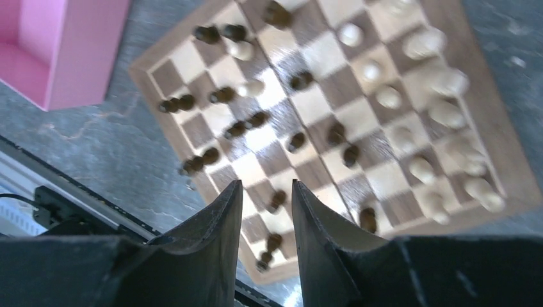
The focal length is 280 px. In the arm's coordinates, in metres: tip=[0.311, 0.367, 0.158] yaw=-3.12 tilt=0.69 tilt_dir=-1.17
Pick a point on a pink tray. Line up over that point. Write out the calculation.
Pink tray: pixel (59, 33)
Going straight down, the gripper lands at: (300, 147)
Gap right in the image ≈ -0.217 m
Gap up in the image ≈ 0.101 m
Image right, in the arm's axes = (cos(yaw), sin(yaw)) = (cos(-3.12), sin(-3.12)) = (-1.000, -0.022)
Image up, in the arm's axes = (-sin(yaw), cos(yaw)) = (0.022, -1.000)
Move = gap right × image right + gap up × image up = -0.217 × (-1.000, -0.022) + 0.101 × (0.022, -1.000) = (0.219, -0.096) m
Target = tip + move = (0.311, 0.367) + (0.219, -0.096) = (0.530, 0.271) m
Distance to move = √(0.219² + (-0.096)²) = 0.239 m
Lined up before moving (within 0.02 m)? 0.239 ≥ 0.02, so no
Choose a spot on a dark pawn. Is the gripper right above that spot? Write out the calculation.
Dark pawn: pixel (234, 31)
Going straight down, the gripper lands at: (300, 147)
Gap right in the image ≈ -0.056 m
Gap up in the image ≈ 0.096 m
Image right, in the arm's axes = (cos(yaw), sin(yaw)) = (cos(-3.12), sin(-3.12)) = (-1.000, -0.022)
Image up, in the arm's axes = (-sin(yaw), cos(yaw)) = (0.022, -1.000)
Move = gap right × image right + gap up × image up = -0.056 × (-1.000, -0.022) + 0.096 × (0.022, -1.000) = (0.058, -0.095) m
Target = tip + move = (0.311, 0.367) + (0.058, -0.095) = (0.369, 0.272) m
Distance to move = √(0.058² + (-0.095)²) = 0.111 m
Lined up (within 0.02 m)? 0.111 ≥ 0.02, so no
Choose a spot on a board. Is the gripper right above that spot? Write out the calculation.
Board: pixel (184, 66)
Going straight down, the gripper lands at: (300, 147)
Gap right in the image ≈ -0.121 m
Gap up in the image ≈ 0.071 m
Image right, in the arm's axes = (cos(yaw), sin(yaw)) = (cos(-3.12), sin(-3.12)) = (-1.000, -0.022)
Image up, in the arm's axes = (-sin(yaw), cos(yaw)) = (0.022, -1.000)
Move = gap right × image right + gap up × image up = -0.121 × (-1.000, -0.022) + 0.071 × (0.022, -1.000) = (0.123, -0.068) m
Target = tip + move = (0.311, 0.367) + (0.123, -0.068) = (0.434, 0.299) m
Distance to move = √(0.123² + (-0.068)²) = 0.141 m
Lined up (within 0.02 m)? 0.141 ≥ 0.02, so no
